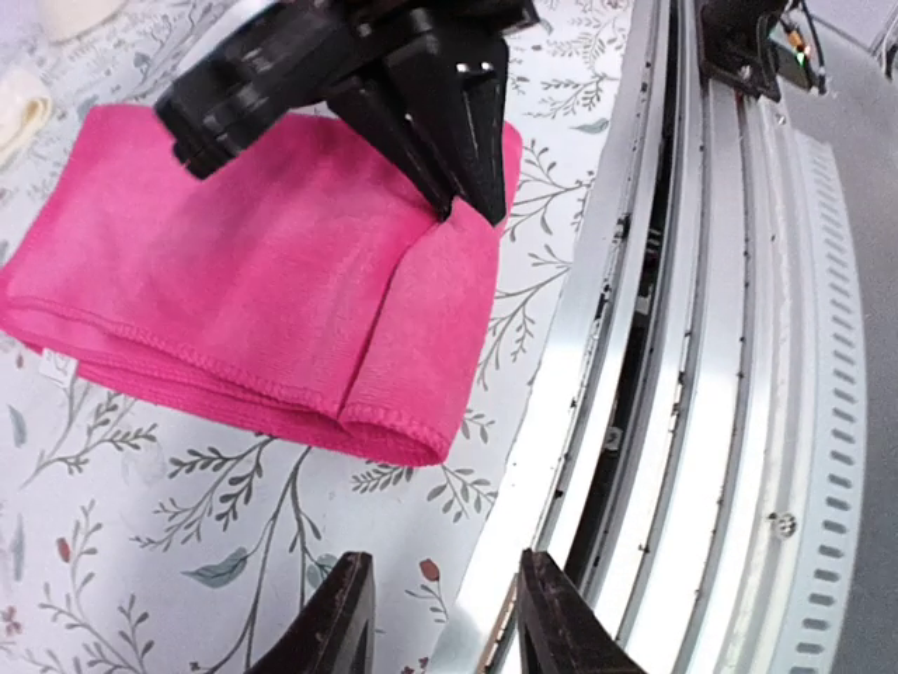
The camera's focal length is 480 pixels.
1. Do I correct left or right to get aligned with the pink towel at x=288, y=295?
left
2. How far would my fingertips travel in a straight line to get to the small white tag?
20.0 centimetres
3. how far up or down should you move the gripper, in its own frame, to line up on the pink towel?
2.4 centimetres up
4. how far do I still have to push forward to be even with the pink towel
10.1 centimetres
